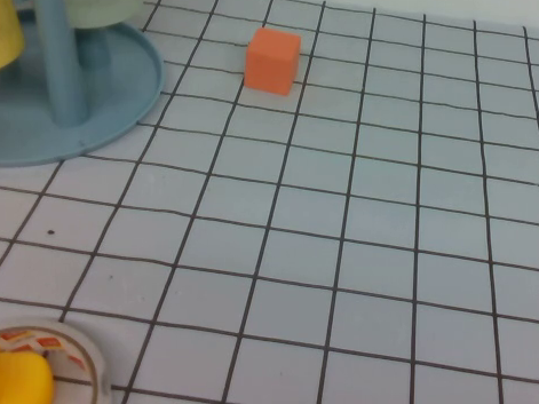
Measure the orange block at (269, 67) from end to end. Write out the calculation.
Real size ≈ 5.0 cm
Edges: (265, 92), (277, 31)
Size in the image = sqrt((277 - 265)^2 + (92 - 31)^2) = 62 px
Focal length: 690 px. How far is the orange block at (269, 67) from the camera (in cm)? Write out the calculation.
Depth = focal length * real size / size in the image = 690 * 5.0 / 62 = 55.6 cm
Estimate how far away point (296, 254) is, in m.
0.439
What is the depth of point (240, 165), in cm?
49.3
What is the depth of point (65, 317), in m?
0.385
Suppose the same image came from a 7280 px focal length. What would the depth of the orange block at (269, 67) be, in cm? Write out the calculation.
Depth = focal length * real size / size in the image = 7280 * 5.0 / 62 = 587.1 cm
